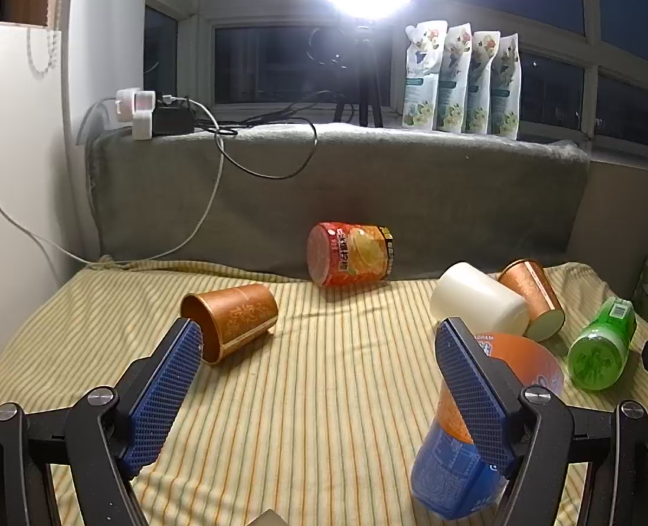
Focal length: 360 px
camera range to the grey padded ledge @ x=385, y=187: 20 inches
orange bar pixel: no orange bar visible
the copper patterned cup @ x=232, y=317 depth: 13 inches
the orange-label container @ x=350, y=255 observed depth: 18 inches
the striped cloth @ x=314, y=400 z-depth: 12 inches
